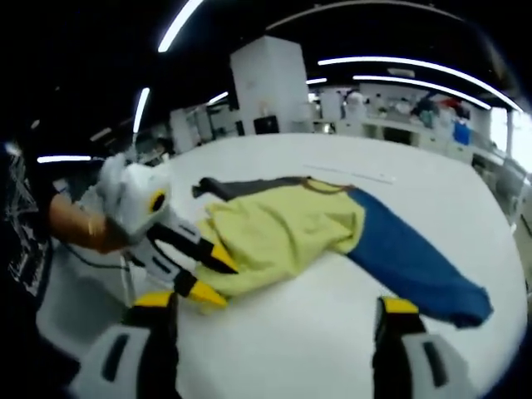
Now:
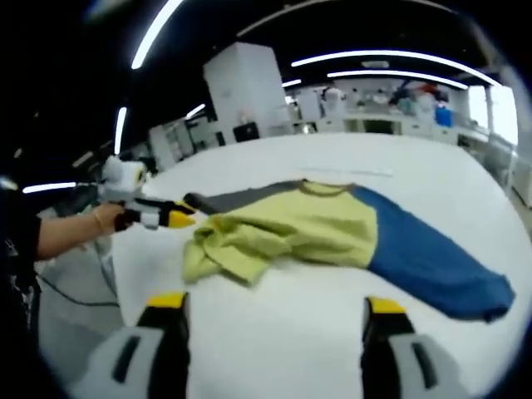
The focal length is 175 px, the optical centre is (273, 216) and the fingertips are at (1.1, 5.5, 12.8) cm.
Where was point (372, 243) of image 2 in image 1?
[357, 240]
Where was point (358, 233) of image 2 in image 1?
[346, 230]
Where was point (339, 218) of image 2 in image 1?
[332, 214]
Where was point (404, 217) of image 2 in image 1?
[391, 220]
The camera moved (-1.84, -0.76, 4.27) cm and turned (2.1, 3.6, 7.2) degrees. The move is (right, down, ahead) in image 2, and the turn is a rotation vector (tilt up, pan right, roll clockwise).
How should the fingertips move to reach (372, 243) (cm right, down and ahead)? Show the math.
Match in image 1: (357, 240)
Lens distortion: too large to triangulate
Depth ≈ 20.0 cm
Right of the camera ≈ 13.0 cm
Down from the camera ≈ 3.7 cm
From the fingertips = (right, down, depth) − fingertips = (13.0, 3.7, 20.0) − (1.1, 5.5, 12.8) = (11.9, -1.8, 7.2) cm
Would closing now pinch that exact spot? no
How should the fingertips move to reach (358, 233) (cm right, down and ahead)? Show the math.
Match in image 1: (346, 230)
Lens distortion: too large to triangulate
Depth ≈ 21.4 cm
Right of the camera ≈ 11.5 cm
Down from the camera ≈ 2.4 cm
From the fingertips = (right, down, depth) − fingertips = (11.5, 2.4, 21.4) − (1.1, 5.5, 12.8) = (10.4, -3.1, 8.6) cm
Would closing now pinch that exact spot? no
